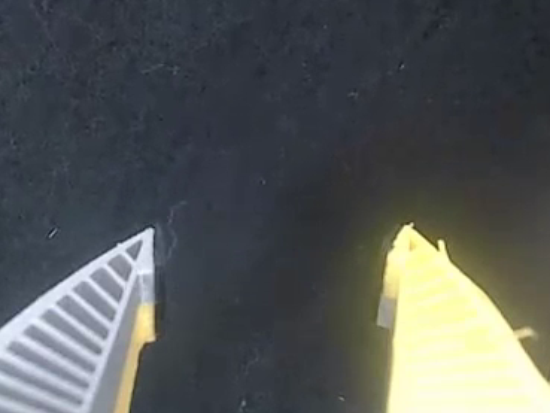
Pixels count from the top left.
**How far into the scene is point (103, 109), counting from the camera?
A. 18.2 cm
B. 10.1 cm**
A.

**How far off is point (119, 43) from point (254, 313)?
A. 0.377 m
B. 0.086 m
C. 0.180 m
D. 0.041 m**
B.

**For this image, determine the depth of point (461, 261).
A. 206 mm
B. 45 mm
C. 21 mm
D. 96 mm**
A.

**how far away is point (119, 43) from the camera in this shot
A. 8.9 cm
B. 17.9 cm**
B.

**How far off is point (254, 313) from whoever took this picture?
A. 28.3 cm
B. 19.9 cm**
B.

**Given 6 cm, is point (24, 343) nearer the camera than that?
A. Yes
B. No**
B.

